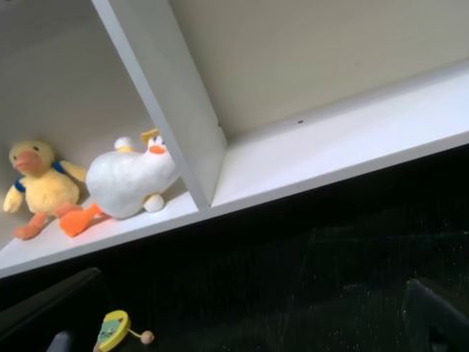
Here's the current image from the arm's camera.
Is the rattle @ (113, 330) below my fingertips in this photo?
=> Yes
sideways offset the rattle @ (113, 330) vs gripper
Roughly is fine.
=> Left 6 in
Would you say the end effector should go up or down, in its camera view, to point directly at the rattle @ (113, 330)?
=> Down
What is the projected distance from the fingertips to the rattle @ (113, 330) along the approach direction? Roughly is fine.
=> Roughly 5 in
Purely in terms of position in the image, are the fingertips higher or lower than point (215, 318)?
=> Higher
